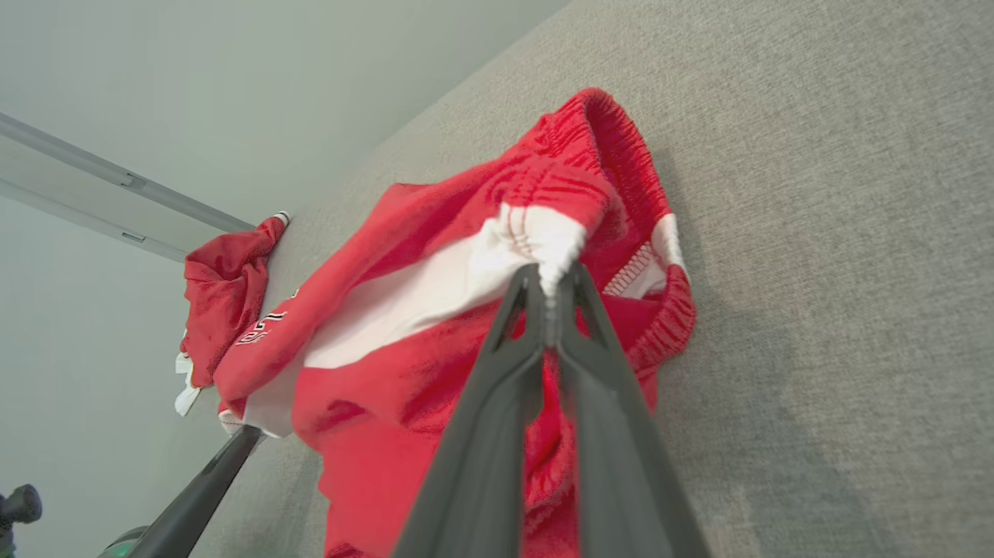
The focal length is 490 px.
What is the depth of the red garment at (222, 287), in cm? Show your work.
Real span ~ 15.8 cm
Edge pixels: (193, 385), (239, 232)
Span in the image = sqrt((239 - 193)**2 + (385 - 232)**2) = 160 px
Depth = focal length * real span / span in the image = 490 * 15.8 / 160 = 48.4 cm
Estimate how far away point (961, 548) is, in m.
0.11
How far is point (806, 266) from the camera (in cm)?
15.4
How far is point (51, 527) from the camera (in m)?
0.68
